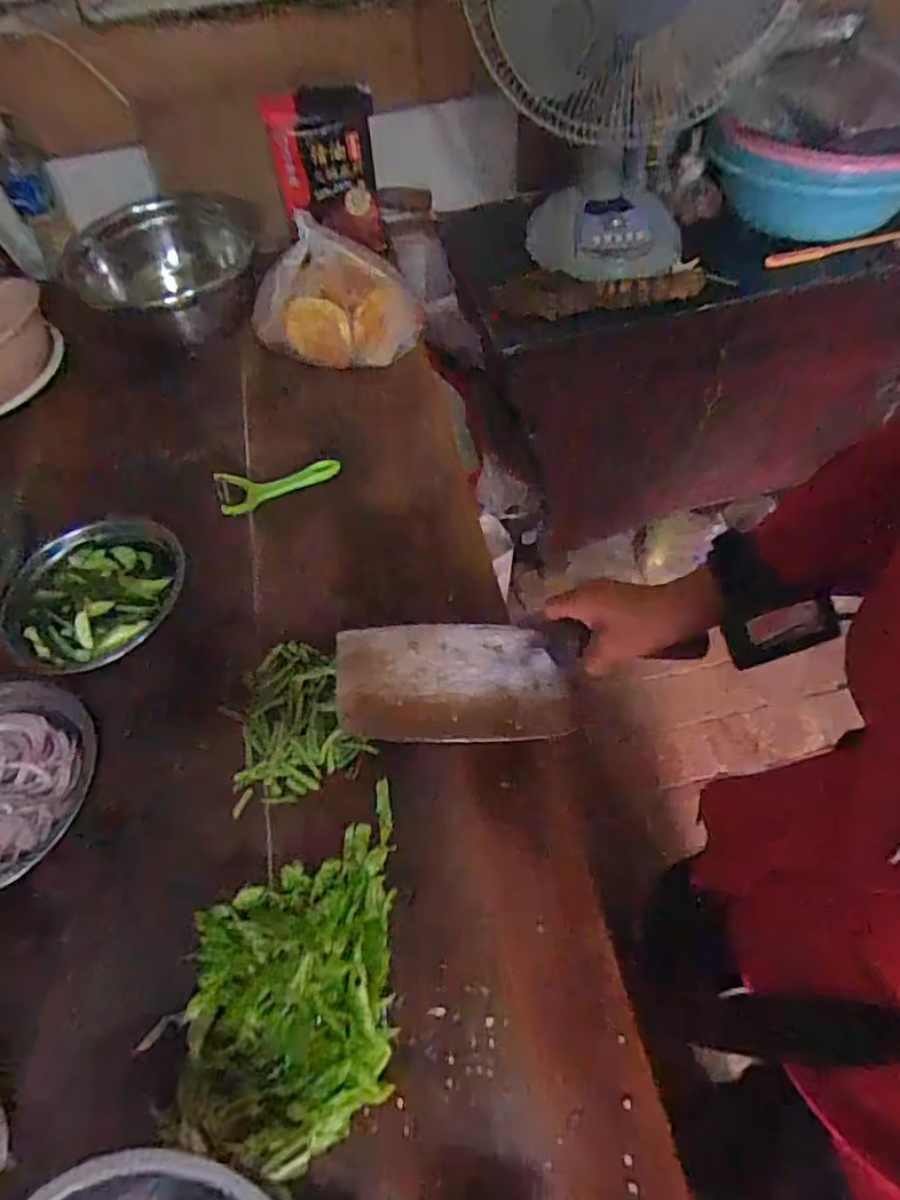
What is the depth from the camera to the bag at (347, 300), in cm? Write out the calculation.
Edges: (267, 271), (414, 347)
Real span across the view ≈ 22.3 cm
Span in the image = √((414 − 267)² + (347 − 271)²) = 165 px
Focal length ≈ 640 px
Depth = focal length × real span / span in the image = 640 × 22.3 / 165 = 86.5 cm
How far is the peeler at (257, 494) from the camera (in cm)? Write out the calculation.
Edges: (215, 490), (340, 473)
Real span across the view ≈ 15.0 cm
Span in the image = √((340 − 215)² + (490 − 473)²) = 126 px
Depth = focal length × real span / span in the image = 640 × 15.0 / 126 = 76.2 cm
